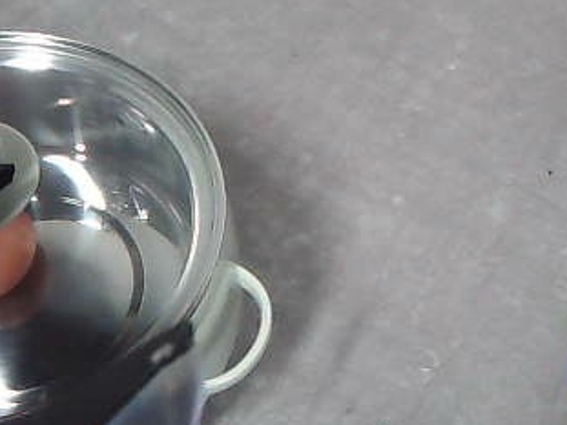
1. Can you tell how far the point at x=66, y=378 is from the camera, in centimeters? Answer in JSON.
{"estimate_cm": 49.0}
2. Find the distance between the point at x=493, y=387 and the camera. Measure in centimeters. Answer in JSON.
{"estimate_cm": 51.8}
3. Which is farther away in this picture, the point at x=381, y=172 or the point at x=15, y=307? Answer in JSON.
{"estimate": "point at x=381, y=172"}
